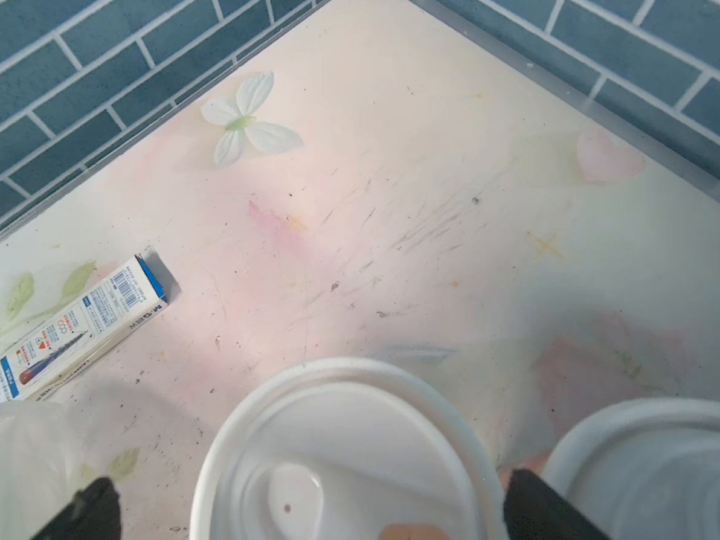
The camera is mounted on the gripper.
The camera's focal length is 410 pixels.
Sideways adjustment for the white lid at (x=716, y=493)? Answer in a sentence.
The left/right displacement of the white lid at (x=716, y=493) relative to the tool tip is 10.0 centimeters to the right.
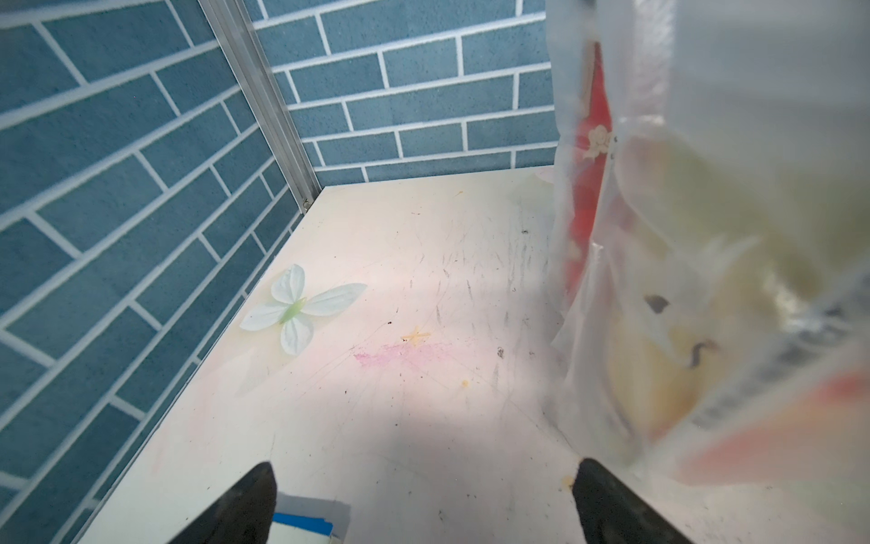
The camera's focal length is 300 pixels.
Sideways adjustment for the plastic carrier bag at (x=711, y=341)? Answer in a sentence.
The left/right displacement of the plastic carrier bag at (x=711, y=341) relative to the tool tip is 7.7 centimeters to the right.
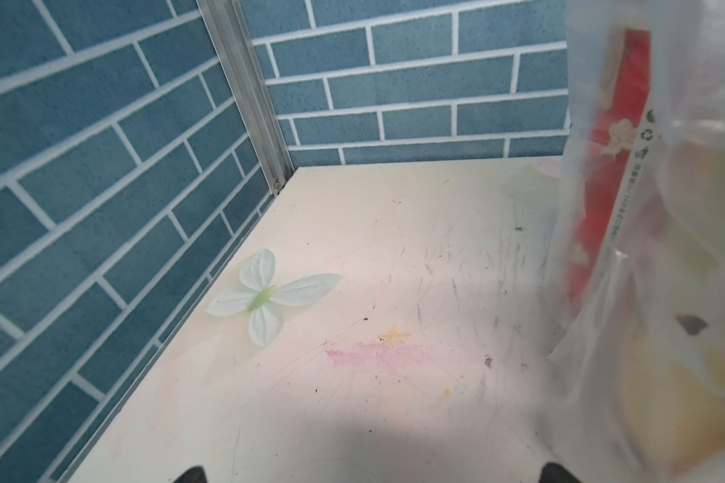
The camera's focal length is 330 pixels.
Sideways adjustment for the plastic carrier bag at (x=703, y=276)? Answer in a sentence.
The left/right displacement of the plastic carrier bag at (x=703, y=276) relative to the tool tip is 8.2 centimeters to the right.
